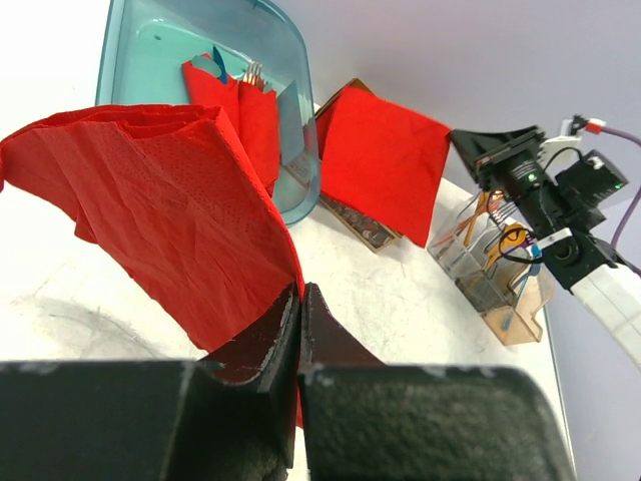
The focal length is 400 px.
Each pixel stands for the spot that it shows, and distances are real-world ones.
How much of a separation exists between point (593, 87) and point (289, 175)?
0.483m

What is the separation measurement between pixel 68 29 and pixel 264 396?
1.903ft

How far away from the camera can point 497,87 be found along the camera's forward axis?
0.621 m

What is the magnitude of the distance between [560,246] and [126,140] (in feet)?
1.577

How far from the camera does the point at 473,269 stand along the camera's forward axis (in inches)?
25.96

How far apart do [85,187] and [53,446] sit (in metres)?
0.176

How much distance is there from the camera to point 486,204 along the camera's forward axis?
28.77 inches

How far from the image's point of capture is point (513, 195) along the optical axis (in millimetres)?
535

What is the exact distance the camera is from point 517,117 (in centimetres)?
66.4

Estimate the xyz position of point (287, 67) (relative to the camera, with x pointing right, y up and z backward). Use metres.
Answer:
(-0.045, 0.262, -0.581)

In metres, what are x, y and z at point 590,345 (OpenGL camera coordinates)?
(0.547, -0.202, -0.783)

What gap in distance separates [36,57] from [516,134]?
611 mm

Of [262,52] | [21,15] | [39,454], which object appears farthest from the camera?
[262,52]

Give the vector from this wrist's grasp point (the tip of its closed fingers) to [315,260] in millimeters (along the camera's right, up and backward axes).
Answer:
(2, -4, -397)

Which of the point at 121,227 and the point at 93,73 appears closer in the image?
the point at 121,227

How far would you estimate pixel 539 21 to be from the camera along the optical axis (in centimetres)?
52.2

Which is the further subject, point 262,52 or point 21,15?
point 262,52

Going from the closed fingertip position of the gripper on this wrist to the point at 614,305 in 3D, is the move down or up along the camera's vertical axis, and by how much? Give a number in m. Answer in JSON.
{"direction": "down", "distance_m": 0.047}

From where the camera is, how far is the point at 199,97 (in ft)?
1.689

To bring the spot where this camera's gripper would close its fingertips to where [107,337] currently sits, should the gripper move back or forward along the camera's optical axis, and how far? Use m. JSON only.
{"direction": "forward", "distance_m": 0.225}

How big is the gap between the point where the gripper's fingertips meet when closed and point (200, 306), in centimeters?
7.8

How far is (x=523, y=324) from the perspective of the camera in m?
0.653

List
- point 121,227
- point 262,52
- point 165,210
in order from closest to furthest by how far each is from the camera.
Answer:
point 165,210
point 121,227
point 262,52

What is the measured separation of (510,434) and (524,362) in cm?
81.1

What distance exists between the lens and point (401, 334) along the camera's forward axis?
58.3 centimetres

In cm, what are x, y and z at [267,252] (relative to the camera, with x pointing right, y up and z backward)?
(-1.8, -0.3, -14.4)

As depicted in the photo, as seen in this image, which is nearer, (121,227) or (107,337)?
(121,227)
